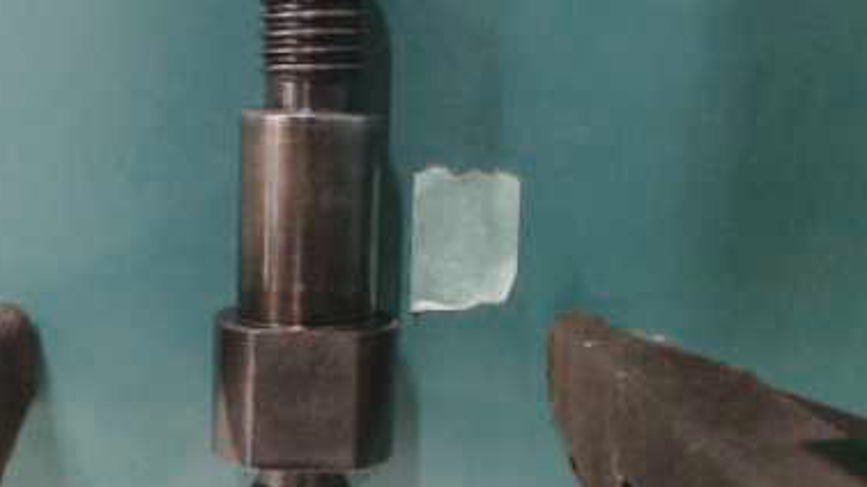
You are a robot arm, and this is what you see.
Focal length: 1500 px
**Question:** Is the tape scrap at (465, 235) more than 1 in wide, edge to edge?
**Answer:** No

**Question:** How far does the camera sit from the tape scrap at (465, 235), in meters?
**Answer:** 0.164 m or so.

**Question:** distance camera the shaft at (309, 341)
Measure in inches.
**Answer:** 5.9 in.

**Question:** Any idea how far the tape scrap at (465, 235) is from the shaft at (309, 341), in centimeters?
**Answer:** Roughly 2.5 cm in a straight line.

